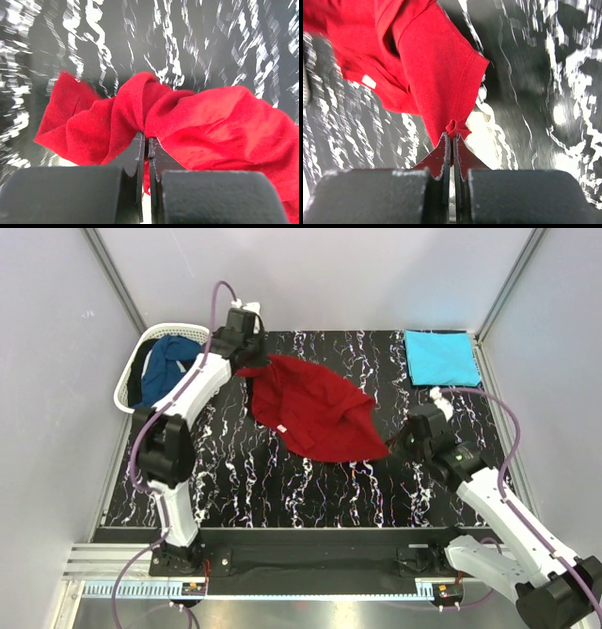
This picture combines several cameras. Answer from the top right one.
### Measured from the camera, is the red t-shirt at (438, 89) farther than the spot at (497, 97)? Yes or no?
No

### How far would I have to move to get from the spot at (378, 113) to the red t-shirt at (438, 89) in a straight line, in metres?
approx 0.26 m

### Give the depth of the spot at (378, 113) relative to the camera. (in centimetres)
It's 42 cm away.

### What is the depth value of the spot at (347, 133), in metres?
That's 0.49 m.

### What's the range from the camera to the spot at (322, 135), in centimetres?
It's about 55 cm away.

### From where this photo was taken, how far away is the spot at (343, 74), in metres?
It's roughly 0.43 m from the lens.

